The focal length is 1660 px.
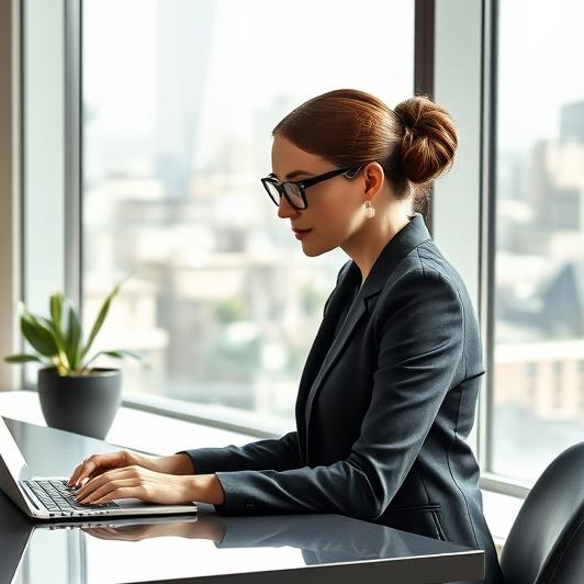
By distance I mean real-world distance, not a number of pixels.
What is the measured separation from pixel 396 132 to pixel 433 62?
153 cm

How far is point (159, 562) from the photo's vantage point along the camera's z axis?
1.99m

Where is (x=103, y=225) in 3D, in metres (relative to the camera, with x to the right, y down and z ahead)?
(-0.64, -0.22, 5.62)

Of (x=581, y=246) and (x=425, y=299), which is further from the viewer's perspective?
(x=581, y=246)

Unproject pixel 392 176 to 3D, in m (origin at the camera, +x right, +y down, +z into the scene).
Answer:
(0.16, -0.18, 2.63)

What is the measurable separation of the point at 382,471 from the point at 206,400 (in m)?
2.90

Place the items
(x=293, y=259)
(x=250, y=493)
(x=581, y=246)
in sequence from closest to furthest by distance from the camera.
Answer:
(x=250, y=493) → (x=581, y=246) → (x=293, y=259)

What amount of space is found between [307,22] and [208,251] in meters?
0.82

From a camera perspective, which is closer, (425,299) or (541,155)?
(425,299)

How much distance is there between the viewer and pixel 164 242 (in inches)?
212

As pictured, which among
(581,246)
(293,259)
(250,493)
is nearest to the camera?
(250,493)

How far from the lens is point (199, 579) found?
192 centimetres

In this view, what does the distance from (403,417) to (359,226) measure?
14.1 inches

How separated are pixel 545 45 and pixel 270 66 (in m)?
1.17

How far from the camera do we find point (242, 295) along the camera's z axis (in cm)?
513

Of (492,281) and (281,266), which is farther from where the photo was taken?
(281,266)

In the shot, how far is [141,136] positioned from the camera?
5.47 meters

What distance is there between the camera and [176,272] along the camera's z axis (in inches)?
211

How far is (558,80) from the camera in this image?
4038mm

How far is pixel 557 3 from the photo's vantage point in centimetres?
404

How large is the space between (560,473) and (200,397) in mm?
2822

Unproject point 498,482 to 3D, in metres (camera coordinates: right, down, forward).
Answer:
(0.51, 0.47, 4.11)

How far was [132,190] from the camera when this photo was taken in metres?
5.51
